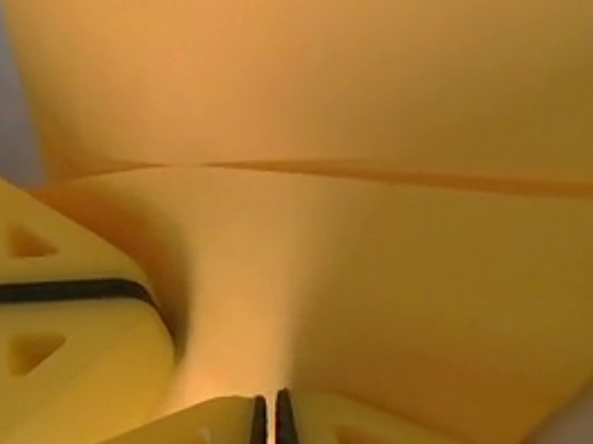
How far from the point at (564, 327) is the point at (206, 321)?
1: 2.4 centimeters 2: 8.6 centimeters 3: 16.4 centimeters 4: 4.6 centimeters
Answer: 4
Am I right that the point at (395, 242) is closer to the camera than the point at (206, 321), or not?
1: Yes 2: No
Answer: 1
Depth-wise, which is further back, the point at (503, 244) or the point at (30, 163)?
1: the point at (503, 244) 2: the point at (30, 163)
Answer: 2
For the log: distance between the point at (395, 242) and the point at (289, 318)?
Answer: 1.8 centimeters
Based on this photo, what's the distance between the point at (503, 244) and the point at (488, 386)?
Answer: 1.4 centimeters
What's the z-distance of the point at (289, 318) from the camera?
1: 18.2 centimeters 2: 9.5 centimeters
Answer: 2
